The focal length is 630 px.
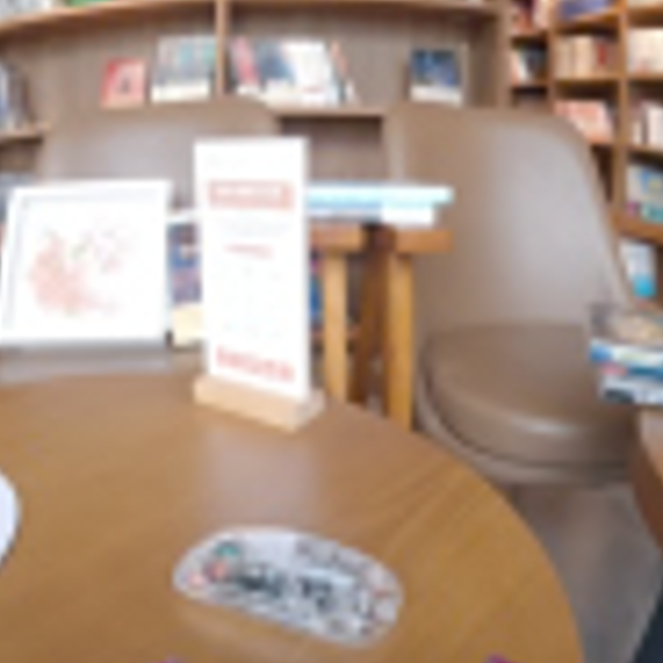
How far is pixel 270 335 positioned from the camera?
494 millimetres

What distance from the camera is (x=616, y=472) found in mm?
733

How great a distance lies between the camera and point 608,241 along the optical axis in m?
1.178

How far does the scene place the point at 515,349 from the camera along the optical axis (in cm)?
97.7

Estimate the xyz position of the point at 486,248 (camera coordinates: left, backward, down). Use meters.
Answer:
(-0.282, -1.132, -0.158)

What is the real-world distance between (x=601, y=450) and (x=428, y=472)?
1.312 ft

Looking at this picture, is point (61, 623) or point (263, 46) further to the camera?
point (263, 46)

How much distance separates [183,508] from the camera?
381mm

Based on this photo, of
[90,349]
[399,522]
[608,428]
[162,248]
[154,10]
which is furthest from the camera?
[154,10]

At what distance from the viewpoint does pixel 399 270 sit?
82.2 centimetres

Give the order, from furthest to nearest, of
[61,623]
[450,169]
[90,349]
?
[450,169], [90,349], [61,623]

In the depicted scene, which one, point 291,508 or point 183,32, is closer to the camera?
point 291,508

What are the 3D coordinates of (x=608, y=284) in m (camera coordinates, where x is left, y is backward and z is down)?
(-0.548, -1.172, -0.108)

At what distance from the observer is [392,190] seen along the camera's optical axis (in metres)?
0.816

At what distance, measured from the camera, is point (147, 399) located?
53.8cm

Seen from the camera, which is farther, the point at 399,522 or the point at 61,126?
the point at 61,126

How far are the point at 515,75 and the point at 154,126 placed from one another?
384.7cm

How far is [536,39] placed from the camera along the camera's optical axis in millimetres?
3949

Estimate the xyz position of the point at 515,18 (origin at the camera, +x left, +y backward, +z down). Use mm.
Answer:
(-1342, -4181, -2409)

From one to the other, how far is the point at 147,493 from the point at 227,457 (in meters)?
0.069

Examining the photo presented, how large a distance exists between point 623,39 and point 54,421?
3187mm

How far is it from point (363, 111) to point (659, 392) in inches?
63.96

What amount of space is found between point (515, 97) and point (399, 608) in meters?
4.743
